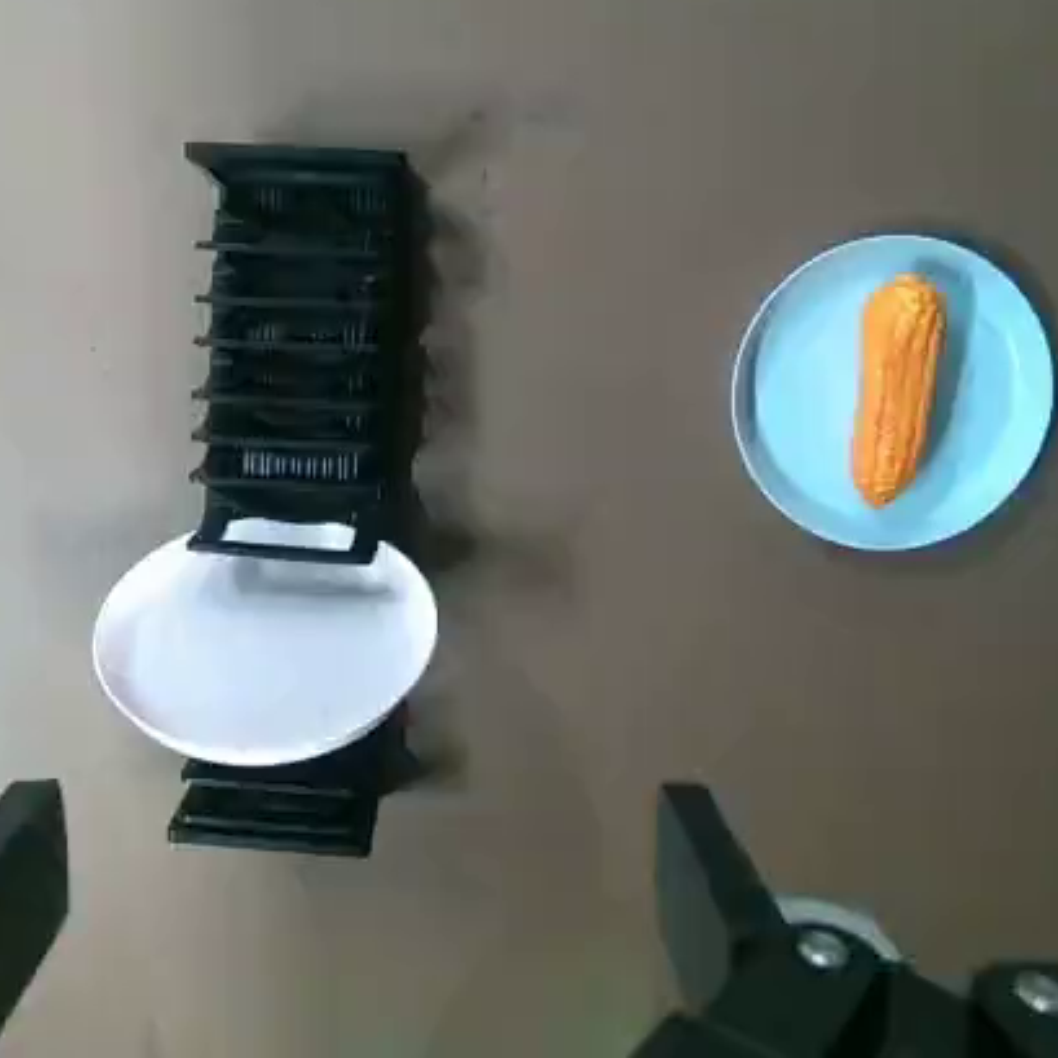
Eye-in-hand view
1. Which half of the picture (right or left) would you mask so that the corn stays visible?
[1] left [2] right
[1] left
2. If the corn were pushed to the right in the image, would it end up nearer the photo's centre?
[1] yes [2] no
[2] no
